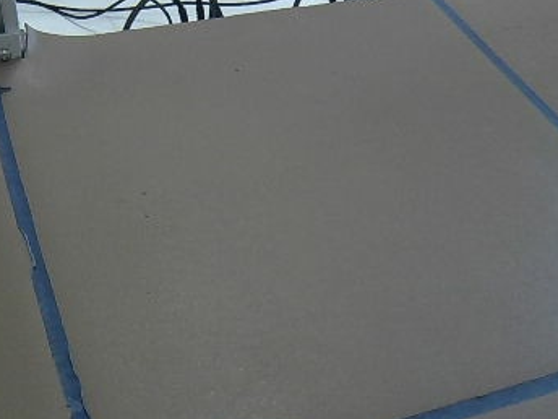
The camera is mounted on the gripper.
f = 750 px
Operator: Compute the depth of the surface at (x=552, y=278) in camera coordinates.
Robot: 47.6 centimetres
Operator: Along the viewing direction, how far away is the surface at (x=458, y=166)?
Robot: 54.5 centimetres
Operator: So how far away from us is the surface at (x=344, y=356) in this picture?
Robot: 41.3 centimetres
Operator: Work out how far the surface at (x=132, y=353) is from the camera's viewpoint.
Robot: 39.8 centimetres
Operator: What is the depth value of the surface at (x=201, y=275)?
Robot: 44.4 centimetres
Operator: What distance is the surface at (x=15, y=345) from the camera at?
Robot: 39.1 centimetres
